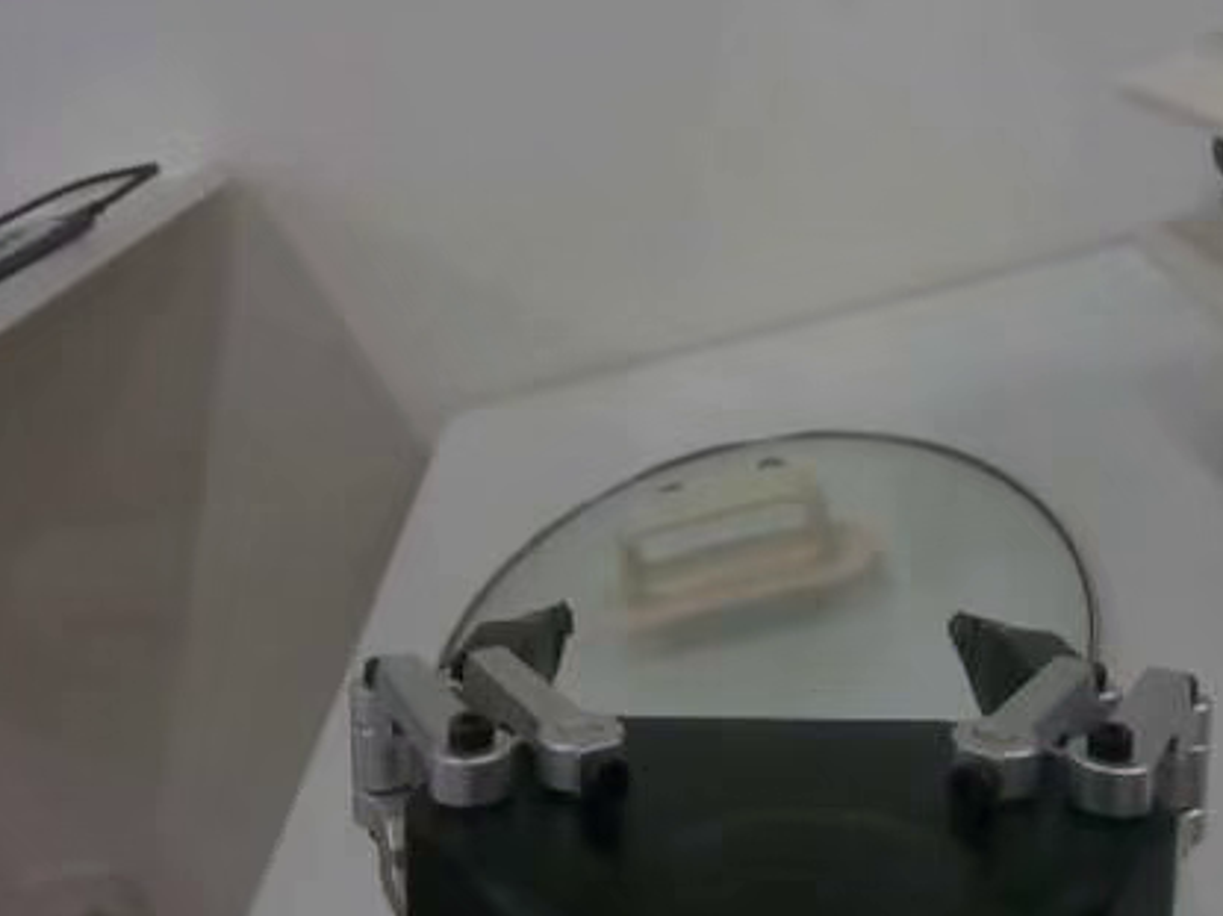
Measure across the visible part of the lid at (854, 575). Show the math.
Physical size ≈ 27.1 cm
Endpoints: (496, 575), (1085, 575)
Size in the image = 1085 - 496 = 589 px
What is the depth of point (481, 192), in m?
0.601
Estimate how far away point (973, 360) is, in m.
0.554
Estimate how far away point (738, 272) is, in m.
0.636
